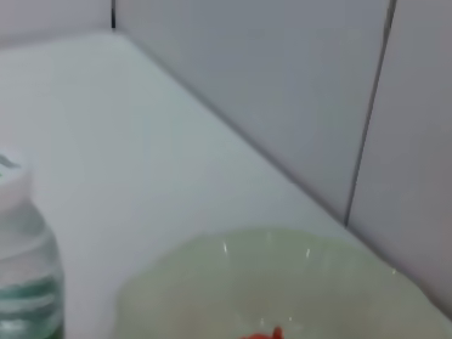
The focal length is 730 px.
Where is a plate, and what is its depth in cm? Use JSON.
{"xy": [297, 282], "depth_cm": 49.9}
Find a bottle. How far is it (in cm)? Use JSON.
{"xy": [3, 282], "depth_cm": 35.5}
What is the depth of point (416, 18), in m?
0.497
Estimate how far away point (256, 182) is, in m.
0.635
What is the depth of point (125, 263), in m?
0.538
